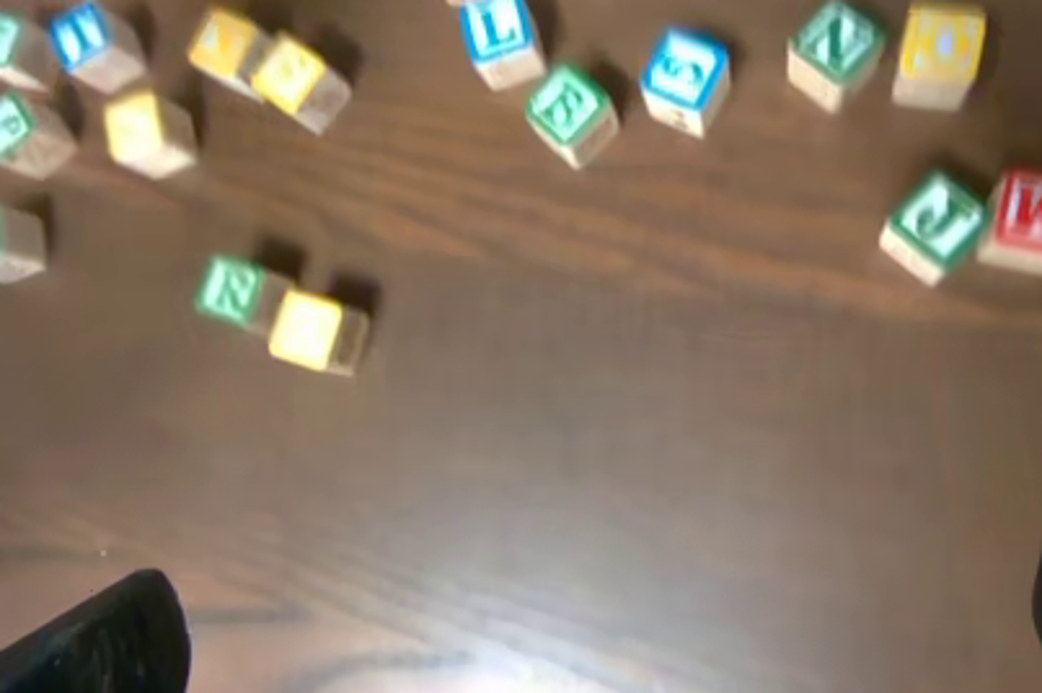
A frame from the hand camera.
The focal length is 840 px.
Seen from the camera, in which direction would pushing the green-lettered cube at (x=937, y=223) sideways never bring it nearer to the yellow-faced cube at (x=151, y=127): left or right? right
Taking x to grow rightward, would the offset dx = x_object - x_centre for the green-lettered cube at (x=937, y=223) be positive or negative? positive
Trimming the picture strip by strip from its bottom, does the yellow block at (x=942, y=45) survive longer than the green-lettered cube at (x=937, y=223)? yes
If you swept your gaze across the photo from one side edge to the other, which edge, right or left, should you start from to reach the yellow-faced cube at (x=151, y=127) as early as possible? left
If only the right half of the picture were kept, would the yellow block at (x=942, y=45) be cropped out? no
